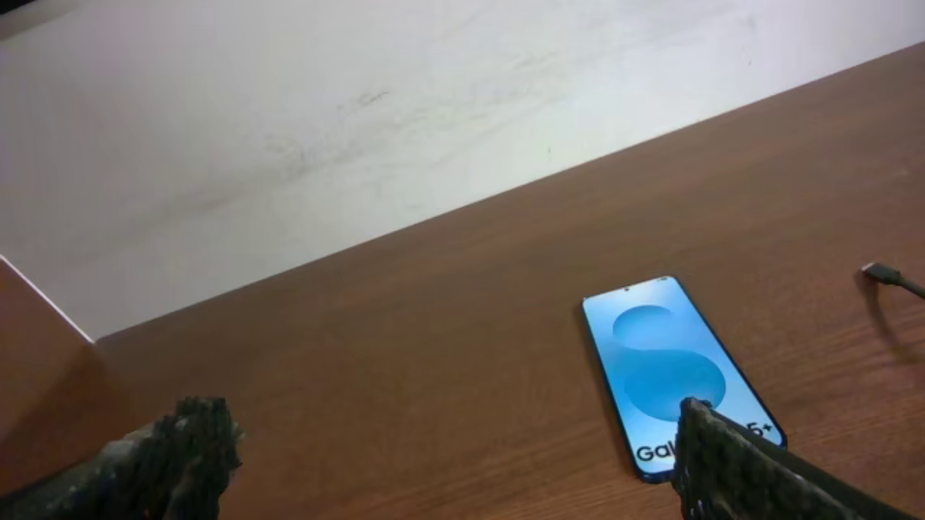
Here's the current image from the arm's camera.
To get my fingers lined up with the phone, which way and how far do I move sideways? Right: 13.0 cm
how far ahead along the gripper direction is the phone 16.9 cm
